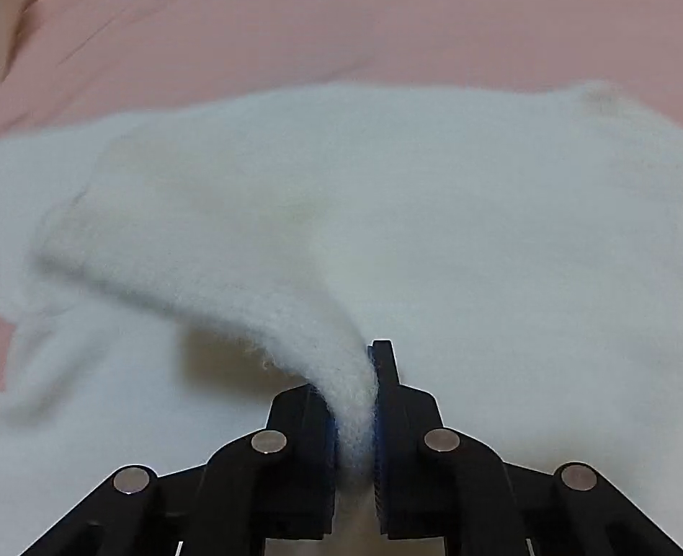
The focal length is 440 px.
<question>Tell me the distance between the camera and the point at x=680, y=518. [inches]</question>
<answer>approximately 3 inches</answer>
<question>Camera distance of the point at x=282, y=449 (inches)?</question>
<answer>approximately 3 inches</answer>
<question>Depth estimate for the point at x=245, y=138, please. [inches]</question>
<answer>approximately 8 inches</answer>
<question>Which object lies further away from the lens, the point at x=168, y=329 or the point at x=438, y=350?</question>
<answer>the point at x=168, y=329</answer>
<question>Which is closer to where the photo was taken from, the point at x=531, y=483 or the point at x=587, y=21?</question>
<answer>the point at x=531, y=483</answer>
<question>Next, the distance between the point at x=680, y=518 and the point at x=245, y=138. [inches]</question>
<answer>approximately 9 inches</answer>
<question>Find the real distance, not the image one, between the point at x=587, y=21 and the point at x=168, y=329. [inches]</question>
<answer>approximately 12 inches</answer>
